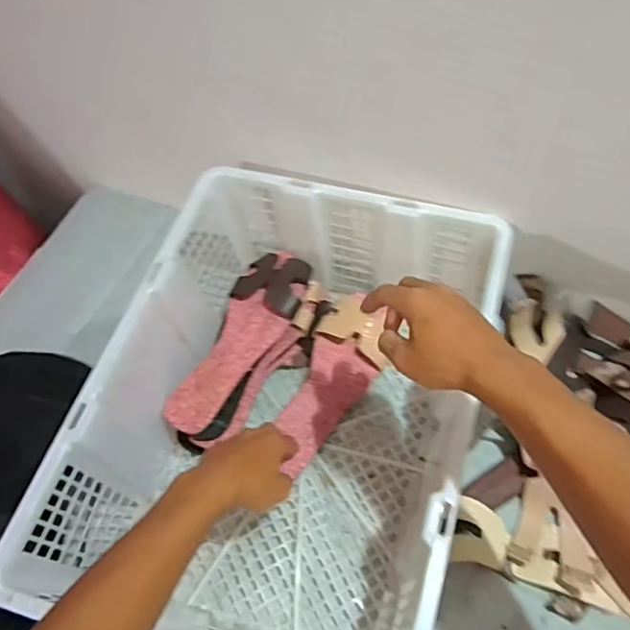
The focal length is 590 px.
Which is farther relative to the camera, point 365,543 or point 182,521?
point 365,543

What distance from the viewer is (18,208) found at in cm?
92.2

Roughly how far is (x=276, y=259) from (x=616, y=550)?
0.491 meters

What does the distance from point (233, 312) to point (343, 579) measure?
316 millimetres

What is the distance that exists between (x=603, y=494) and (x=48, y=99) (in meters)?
0.894

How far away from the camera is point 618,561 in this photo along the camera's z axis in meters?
0.317

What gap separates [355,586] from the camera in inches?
22.91

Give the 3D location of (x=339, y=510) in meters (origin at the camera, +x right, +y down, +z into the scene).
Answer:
(0.027, 0.212, 0.624)

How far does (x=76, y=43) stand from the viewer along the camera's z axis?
2.892 feet

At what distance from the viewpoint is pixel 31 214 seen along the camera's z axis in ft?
3.072

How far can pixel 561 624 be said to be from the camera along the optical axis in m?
0.542

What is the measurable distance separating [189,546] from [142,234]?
1.615 ft

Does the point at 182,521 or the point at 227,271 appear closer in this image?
the point at 182,521

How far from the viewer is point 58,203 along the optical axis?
93.7 cm

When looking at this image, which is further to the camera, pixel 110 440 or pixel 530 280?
pixel 530 280

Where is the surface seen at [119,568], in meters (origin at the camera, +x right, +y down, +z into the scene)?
(-0.132, 0.172, 0.400)

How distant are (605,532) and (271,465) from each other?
11.37 inches

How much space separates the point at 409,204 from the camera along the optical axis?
0.624 metres

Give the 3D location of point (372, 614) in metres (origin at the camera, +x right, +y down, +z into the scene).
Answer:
(0.057, 0.298, 0.567)

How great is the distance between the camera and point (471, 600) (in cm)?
57.2

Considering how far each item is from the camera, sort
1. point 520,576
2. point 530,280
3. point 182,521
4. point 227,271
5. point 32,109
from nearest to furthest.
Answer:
point 182,521 → point 520,576 → point 530,280 → point 227,271 → point 32,109

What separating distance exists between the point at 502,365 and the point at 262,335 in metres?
0.337

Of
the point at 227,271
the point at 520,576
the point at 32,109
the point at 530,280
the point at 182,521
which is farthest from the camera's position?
the point at 32,109
